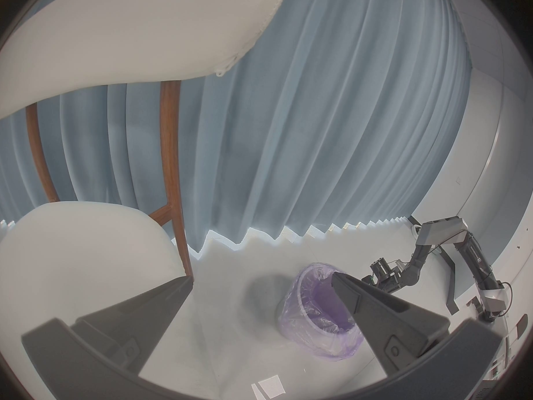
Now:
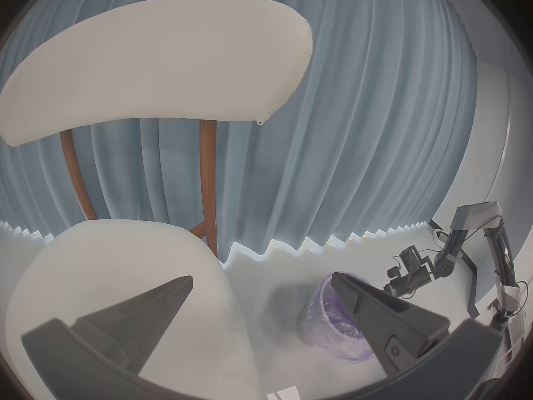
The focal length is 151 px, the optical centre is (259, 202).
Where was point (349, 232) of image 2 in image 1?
[329, 223]
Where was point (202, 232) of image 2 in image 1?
[164, 216]
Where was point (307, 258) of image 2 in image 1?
[286, 248]
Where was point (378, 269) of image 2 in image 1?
[358, 261]
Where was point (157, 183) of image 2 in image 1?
[123, 163]
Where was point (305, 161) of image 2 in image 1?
[286, 145]
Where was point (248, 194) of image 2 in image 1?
[224, 179]
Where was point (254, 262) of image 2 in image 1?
[230, 251]
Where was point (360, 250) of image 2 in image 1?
[340, 241]
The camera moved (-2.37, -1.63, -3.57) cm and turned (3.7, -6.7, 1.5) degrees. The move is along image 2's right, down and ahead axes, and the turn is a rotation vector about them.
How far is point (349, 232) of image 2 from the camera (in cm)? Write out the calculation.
Same point in image 1: (329, 223)
Lens distortion: too large to triangulate
Estimated depth ≈ 83.3 cm
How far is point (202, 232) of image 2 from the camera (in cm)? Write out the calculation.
Same point in image 1: (164, 216)
Lens distortion: too large to triangulate
Estimated depth ≈ 30.8 cm
